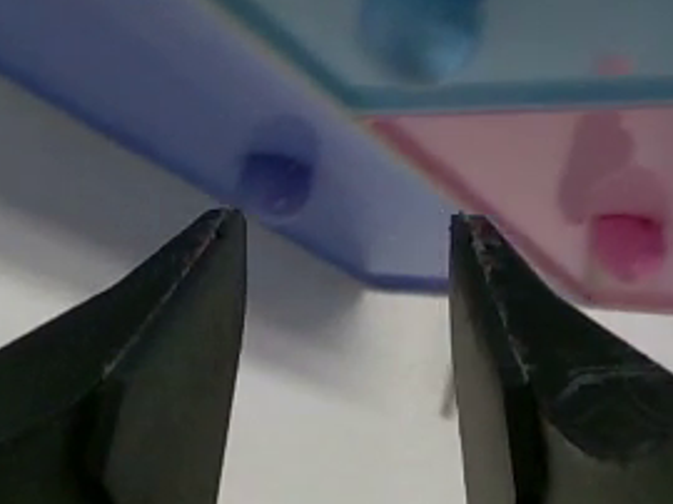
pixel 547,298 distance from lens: 10.7 cm
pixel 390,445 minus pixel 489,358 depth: 29.2 cm
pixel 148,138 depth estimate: 24.9 cm
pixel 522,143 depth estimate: 20.0 cm
